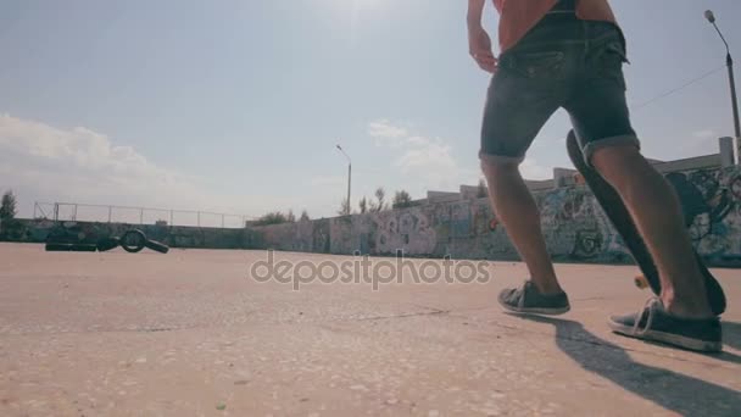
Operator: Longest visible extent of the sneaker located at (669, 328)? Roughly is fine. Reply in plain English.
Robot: The longest measurement of the sneaker located at (669, 328) is around 0.3 meters.
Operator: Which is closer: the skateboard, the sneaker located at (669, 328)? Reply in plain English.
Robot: Between the skateboard and the sneaker located at (669, 328), the one more in the foreground is the sneaker.
